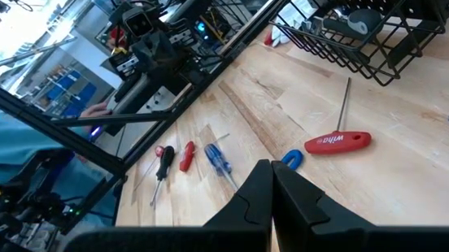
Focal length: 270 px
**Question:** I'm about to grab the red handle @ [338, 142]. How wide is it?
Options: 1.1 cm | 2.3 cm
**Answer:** 2.3 cm

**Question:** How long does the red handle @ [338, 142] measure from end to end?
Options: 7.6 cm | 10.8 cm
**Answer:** 7.6 cm

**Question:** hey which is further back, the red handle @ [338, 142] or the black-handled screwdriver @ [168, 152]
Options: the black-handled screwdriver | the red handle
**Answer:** the black-handled screwdriver

